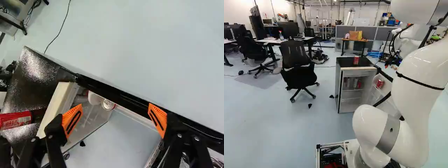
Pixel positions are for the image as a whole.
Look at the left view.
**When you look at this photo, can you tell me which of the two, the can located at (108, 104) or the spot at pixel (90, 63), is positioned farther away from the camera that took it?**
My answer is the spot at pixel (90, 63).

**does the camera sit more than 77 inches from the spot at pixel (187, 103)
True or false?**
false

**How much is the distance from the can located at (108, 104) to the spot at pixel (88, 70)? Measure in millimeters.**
It's about 1052 millimeters.

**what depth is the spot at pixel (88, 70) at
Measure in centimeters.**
It's 125.2 centimeters away.

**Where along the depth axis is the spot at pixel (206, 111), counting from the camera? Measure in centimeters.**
I'd say 77.5 centimeters.

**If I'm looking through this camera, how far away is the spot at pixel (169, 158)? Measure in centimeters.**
It's 8.0 centimeters away.

